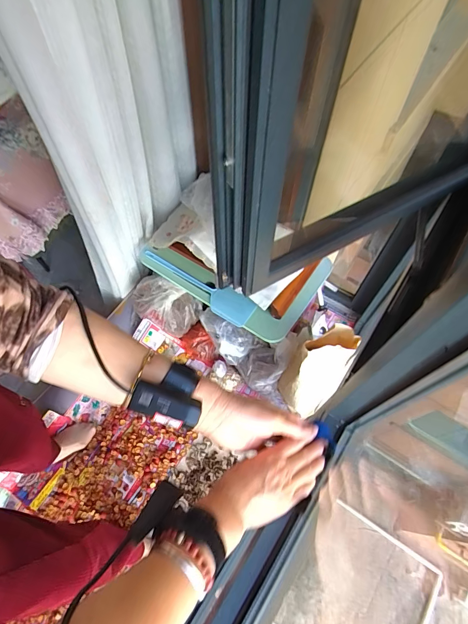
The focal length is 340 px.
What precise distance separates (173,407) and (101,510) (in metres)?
0.947

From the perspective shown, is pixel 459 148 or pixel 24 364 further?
pixel 459 148

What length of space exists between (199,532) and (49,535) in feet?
1.366

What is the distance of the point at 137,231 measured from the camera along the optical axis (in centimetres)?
124.2

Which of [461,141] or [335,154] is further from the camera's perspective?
[335,154]

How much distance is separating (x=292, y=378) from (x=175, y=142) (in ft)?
2.895

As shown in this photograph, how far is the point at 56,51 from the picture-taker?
0.756m

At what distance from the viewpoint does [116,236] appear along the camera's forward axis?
3.727 ft

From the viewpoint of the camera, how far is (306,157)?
749 mm

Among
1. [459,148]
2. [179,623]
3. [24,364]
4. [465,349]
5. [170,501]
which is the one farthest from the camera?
[459,148]

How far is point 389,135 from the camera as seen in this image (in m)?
2.026

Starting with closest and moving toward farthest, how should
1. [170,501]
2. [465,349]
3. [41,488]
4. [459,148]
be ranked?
[465,349], [170,501], [459,148], [41,488]

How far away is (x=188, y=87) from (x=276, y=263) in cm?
87.9

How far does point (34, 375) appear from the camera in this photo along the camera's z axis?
33.4 centimetres

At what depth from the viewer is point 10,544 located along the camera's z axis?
51.3cm

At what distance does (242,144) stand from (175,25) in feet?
2.850

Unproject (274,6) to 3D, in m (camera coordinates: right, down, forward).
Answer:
(0.029, -0.217, 0.261)

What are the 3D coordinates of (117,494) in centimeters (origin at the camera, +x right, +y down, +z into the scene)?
(-37.3, 58.7, 103.9)

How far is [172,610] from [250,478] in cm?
14.5

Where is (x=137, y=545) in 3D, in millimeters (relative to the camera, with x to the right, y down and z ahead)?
(-98, 237, 326)

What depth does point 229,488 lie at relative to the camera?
0.365 metres

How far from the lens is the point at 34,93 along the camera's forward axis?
2.368ft

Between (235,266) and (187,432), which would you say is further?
(187,432)
